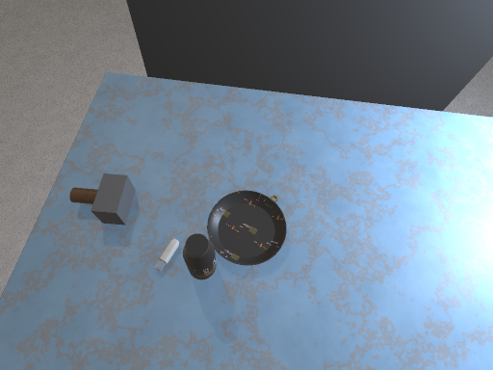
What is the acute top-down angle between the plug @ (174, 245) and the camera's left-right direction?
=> ~63°
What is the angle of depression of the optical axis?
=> ~61°
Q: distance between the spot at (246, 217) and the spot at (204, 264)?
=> ~14.5cm
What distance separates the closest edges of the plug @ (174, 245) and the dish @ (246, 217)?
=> ~5.0cm
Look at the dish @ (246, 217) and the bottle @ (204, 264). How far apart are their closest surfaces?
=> ~0.7cm
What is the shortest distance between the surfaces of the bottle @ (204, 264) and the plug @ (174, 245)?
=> ~2.8cm
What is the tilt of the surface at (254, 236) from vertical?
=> ~90°
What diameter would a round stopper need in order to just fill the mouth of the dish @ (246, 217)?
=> ~13.2cm
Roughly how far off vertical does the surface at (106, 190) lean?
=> ~90°
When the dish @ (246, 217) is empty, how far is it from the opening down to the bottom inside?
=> ~1.8cm
